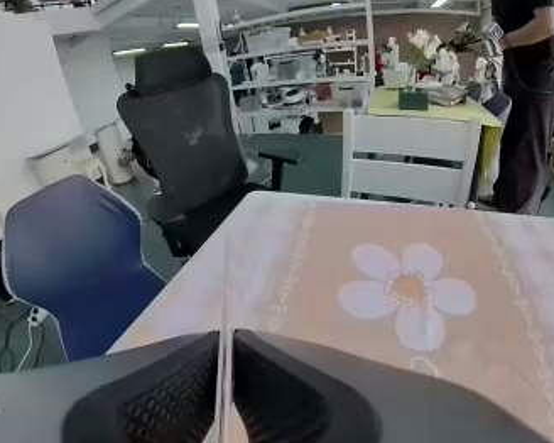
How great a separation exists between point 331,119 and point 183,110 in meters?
2.994

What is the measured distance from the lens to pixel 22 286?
50.1 cm

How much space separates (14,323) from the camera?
107.3 cm

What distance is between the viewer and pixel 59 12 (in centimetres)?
235.9

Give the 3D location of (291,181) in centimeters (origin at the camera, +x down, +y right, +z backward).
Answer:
(-39.9, 14.9, -254.6)

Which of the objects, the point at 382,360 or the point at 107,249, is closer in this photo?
the point at 382,360

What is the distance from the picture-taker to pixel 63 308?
0.615 m

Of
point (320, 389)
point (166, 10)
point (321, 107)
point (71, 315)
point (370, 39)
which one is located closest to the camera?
point (320, 389)

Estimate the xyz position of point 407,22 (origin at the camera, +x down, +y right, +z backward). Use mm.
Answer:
(-4975, 3572, -5236)

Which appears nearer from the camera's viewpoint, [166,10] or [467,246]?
[467,246]

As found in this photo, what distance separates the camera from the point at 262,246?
417 millimetres

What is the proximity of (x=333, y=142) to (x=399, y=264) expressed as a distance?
3.201 meters

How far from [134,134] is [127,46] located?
6368 mm

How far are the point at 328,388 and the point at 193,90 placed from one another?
1169 millimetres

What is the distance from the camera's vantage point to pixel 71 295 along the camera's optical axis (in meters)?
0.628

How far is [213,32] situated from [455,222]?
3658mm

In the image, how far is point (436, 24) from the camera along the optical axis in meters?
4.988

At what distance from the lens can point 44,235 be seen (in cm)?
55.9

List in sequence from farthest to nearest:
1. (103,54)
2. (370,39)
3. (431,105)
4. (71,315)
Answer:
(103,54)
(370,39)
(431,105)
(71,315)

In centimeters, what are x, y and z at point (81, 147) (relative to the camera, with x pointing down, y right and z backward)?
(-85.9, -226.9, -235.5)

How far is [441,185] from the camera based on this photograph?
664 millimetres

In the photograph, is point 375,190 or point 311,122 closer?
point 375,190

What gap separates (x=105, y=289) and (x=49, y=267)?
7.88 inches
